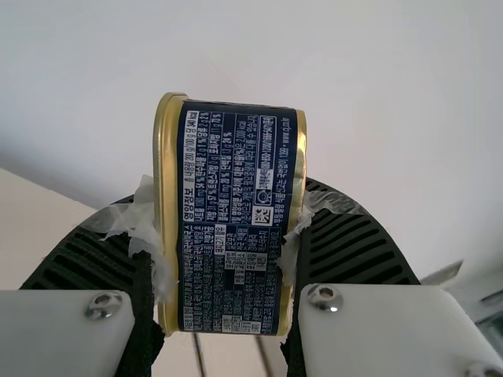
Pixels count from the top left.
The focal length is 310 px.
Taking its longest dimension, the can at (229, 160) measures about 0.08 m.
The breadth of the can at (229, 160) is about 0.05 m.
